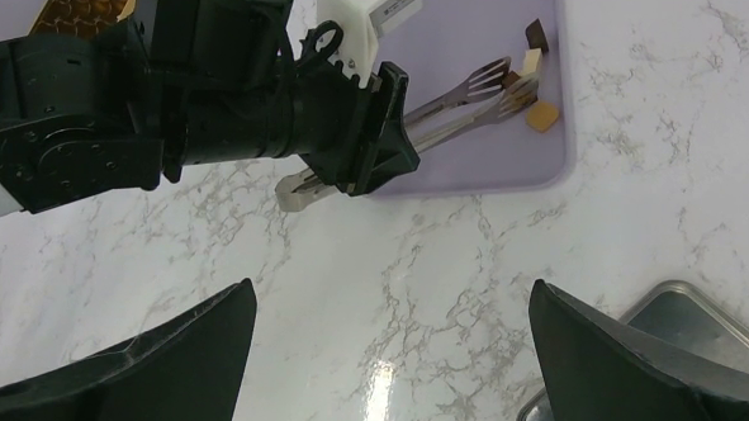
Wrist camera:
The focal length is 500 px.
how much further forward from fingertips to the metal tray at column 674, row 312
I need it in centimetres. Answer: The remaining forward travel before the fingers are even with the metal tray at column 674, row 312 is 11.9 centimetres.
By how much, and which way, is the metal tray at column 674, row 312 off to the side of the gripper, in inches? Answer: With respect to the gripper tips, the lateral displacement of the metal tray at column 674, row 312 is 8.9 inches right.
